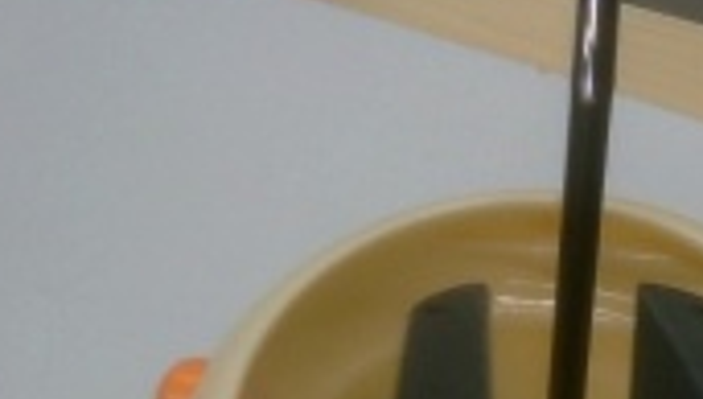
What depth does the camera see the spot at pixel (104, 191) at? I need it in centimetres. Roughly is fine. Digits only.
34
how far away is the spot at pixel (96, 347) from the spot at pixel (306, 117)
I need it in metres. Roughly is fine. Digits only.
0.12
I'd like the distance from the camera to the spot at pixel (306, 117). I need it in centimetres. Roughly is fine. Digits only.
35
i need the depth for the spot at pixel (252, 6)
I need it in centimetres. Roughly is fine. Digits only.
43
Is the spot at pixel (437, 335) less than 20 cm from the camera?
yes
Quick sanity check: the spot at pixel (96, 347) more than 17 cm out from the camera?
yes
